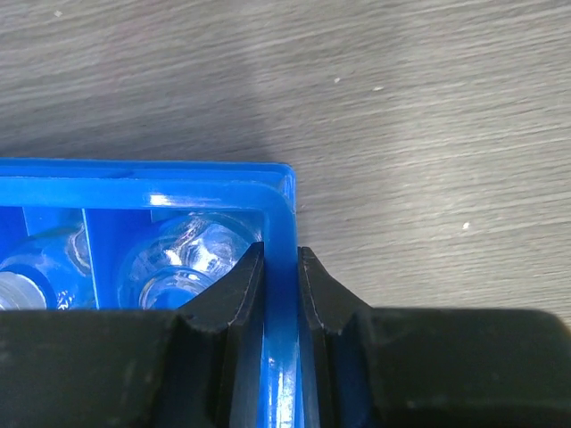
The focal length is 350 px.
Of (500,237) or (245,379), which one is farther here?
(500,237)

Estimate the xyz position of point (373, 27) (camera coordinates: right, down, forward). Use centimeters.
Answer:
(4.3, -9.3, 17.4)

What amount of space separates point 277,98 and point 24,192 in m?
0.12

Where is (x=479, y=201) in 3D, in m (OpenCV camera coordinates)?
(0.106, -0.006, 0.192)

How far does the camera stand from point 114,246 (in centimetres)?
16.5

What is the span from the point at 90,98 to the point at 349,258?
0.17 metres

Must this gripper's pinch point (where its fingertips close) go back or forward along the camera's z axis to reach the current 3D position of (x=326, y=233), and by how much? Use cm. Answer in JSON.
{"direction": "forward", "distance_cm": 5.5}

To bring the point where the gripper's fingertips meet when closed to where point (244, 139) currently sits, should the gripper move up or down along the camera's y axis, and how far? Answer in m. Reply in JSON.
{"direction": "up", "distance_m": 0.059}

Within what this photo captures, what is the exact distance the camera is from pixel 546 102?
0.17 metres

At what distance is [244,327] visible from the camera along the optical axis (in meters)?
0.07

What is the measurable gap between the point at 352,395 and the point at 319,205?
16.1 centimetres

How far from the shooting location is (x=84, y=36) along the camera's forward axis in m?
0.19

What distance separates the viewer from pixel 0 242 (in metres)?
0.20

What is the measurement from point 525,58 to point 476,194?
7.1 centimetres

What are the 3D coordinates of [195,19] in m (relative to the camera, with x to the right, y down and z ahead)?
(-0.047, -0.101, 0.180)

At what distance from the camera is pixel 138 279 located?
0.535 feet

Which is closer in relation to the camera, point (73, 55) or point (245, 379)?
point (245, 379)

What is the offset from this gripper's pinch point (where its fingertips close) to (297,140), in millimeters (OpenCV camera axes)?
(9, -58, 43)

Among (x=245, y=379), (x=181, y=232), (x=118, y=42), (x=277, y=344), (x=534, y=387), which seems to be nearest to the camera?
(x=534, y=387)

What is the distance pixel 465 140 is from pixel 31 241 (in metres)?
0.23

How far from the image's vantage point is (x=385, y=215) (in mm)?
198

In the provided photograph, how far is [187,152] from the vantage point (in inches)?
7.84

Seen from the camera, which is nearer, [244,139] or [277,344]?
[277,344]

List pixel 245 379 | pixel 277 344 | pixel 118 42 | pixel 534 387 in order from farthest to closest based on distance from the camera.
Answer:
pixel 118 42, pixel 277 344, pixel 245 379, pixel 534 387

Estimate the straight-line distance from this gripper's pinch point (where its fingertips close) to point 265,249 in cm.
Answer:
3.0

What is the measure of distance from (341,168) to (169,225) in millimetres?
95

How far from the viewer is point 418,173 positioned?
19.1 cm
